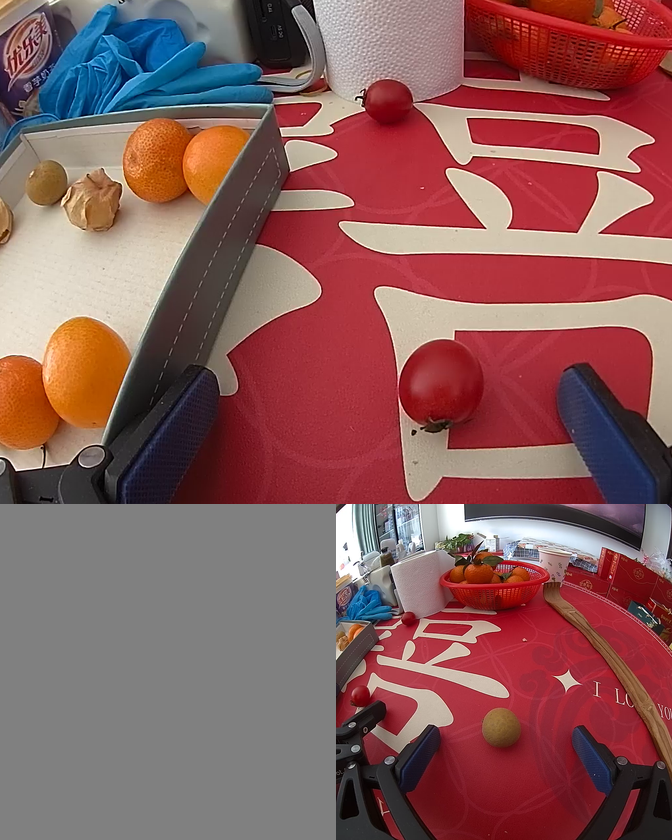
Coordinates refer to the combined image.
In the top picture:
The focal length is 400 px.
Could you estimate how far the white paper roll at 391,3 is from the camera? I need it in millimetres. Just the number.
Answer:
157
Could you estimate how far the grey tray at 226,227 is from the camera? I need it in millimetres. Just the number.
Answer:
125
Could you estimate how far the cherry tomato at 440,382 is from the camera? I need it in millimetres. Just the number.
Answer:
96
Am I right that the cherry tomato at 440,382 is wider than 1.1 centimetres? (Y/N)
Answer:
Y
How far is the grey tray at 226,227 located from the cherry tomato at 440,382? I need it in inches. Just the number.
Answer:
3.2
